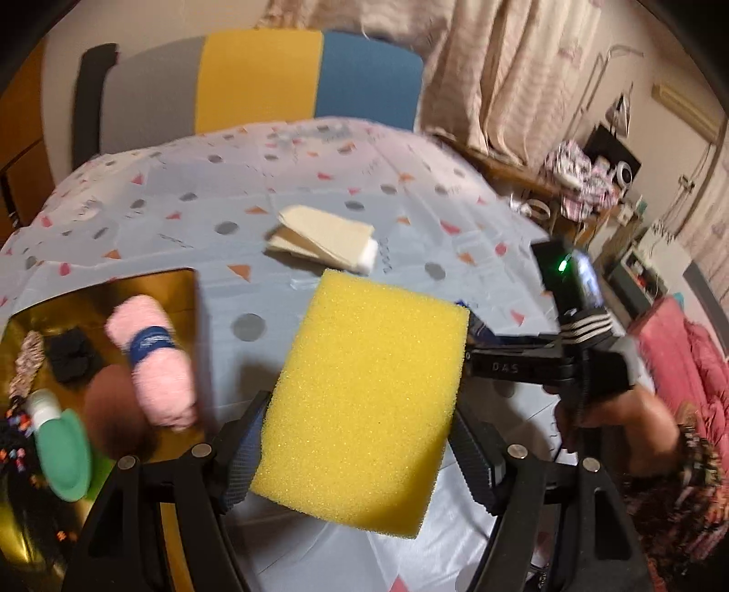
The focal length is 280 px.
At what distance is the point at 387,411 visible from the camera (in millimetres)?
99

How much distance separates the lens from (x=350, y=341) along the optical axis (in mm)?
111

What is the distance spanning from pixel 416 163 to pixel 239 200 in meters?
0.359

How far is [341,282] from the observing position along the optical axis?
0.405 feet

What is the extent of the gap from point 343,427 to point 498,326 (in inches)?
11.37

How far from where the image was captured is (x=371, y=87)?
2.274 feet

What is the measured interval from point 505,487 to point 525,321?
336 millimetres

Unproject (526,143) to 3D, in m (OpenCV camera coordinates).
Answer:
(0.858, -0.889, 1.027)

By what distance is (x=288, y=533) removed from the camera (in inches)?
5.58

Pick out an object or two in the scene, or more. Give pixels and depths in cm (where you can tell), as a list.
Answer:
- open gold-lined box [91,292]
- rolled pink towel [155,360]: 15.6 cm
- yellow sponge [369,401]: 10.0 cm
- colourful chair [260,82]

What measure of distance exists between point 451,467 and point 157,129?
105.2cm

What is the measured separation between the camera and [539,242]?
16.0 cm

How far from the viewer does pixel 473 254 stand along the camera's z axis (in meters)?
0.400

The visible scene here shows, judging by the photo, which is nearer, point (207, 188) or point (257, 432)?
point (257, 432)

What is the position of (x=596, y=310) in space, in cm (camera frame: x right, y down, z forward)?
(15.2, -0.5, 13.1)

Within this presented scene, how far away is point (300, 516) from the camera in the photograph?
0.498ft

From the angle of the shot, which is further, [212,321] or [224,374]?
[212,321]

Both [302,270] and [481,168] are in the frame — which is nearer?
[302,270]
